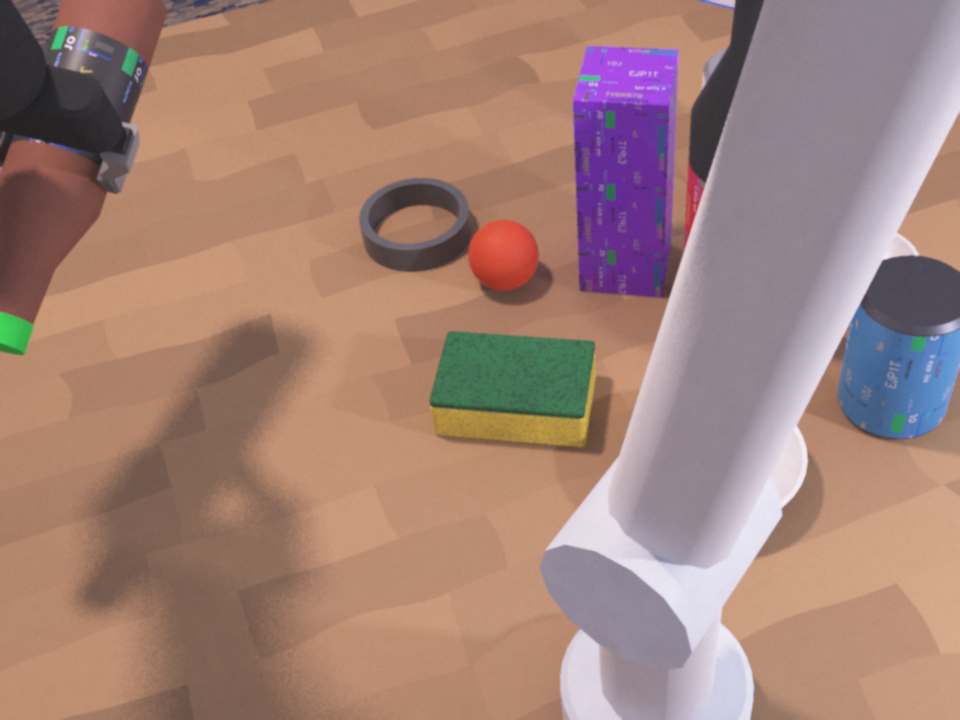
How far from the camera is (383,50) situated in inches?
48.42

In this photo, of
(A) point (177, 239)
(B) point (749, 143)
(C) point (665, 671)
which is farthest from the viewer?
(A) point (177, 239)

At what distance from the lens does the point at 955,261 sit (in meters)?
0.959

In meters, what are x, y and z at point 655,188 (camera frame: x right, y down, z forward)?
(0.126, -0.123, 0.880)

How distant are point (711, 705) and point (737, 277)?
1.180 ft

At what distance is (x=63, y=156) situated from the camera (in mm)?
707

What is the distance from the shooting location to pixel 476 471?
858 millimetres

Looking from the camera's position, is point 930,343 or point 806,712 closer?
point 806,712

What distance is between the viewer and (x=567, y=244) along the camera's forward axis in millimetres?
1010

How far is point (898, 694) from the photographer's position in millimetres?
719

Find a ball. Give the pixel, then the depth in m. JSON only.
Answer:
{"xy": [503, 255], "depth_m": 0.939}

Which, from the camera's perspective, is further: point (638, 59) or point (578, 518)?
point (638, 59)

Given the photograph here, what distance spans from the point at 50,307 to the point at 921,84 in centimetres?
83.0

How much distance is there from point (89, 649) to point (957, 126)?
82.2 centimetres

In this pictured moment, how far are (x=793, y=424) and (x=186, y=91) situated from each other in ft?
2.916

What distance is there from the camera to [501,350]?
883mm

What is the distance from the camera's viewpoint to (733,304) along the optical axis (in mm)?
415

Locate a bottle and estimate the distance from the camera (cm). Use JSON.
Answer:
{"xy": [63, 177], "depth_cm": 70.5}

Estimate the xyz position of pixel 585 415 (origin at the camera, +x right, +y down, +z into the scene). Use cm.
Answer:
(7.3, 3.8, 84.7)
